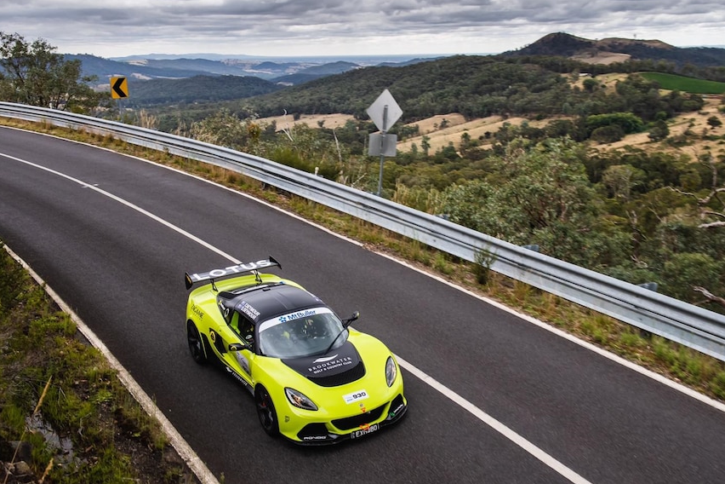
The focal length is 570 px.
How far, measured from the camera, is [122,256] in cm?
1048

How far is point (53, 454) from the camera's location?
499 cm

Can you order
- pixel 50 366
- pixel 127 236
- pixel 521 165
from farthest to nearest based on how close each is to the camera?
1. pixel 521 165
2. pixel 127 236
3. pixel 50 366

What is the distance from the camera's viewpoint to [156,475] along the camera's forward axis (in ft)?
17.2

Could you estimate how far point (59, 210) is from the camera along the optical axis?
42.3ft

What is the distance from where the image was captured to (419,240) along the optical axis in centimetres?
1117

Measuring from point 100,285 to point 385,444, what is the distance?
5865mm

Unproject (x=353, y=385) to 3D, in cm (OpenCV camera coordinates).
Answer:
(-9, 143, 572)

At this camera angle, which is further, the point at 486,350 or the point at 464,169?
the point at 464,169

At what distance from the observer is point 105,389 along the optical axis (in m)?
6.40

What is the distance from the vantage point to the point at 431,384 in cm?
674

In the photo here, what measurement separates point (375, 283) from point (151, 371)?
3.97m

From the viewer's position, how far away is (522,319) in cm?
853

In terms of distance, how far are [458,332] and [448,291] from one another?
59.1 inches

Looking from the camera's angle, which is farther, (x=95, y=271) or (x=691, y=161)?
(x=691, y=161)

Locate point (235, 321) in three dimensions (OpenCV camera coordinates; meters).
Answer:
(-1.47, 0.92, 6.63)

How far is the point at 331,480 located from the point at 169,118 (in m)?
47.8

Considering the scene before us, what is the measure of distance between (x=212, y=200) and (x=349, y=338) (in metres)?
8.68

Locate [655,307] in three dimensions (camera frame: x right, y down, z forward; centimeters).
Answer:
(389, 86, 761)

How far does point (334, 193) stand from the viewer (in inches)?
512

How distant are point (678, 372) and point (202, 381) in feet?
19.2

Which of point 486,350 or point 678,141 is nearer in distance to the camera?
point 486,350

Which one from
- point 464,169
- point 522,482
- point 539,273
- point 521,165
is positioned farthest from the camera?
point 464,169
